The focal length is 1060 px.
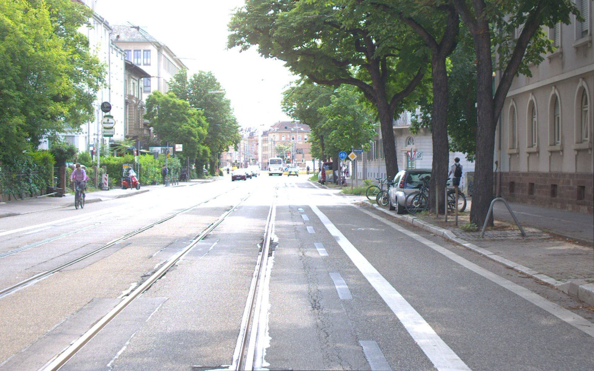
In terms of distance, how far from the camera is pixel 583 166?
31.5 m

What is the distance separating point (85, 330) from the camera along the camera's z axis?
9.88 meters

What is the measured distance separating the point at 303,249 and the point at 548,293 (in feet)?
21.9

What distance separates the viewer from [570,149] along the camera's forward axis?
3278 centimetres

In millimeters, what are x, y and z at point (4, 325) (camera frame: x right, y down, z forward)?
(-2786, 1372, 10181)

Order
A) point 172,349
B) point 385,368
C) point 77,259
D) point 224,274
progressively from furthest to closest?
point 77,259 → point 224,274 → point 172,349 → point 385,368

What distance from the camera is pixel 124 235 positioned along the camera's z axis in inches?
897

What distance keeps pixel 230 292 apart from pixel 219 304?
115 cm

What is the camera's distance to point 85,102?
49440mm

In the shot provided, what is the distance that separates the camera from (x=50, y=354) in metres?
8.63

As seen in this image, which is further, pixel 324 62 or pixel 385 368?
pixel 324 62

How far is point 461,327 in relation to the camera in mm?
10358

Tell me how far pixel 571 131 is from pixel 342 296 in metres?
21.9

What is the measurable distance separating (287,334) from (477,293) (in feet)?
13.7

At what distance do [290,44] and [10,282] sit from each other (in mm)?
30229

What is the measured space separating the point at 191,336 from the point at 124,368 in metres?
1.42

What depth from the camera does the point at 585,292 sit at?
1269 centimetres

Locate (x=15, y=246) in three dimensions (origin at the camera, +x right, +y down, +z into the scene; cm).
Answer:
(-515, 119, 1949)

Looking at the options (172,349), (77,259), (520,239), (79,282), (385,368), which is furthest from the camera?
(520,239)

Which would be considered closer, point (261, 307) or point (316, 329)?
point (316, 329)

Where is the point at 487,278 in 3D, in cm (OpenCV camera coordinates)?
(271, 135, 1487)

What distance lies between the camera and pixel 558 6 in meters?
22.8

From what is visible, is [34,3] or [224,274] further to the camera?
[34,3]
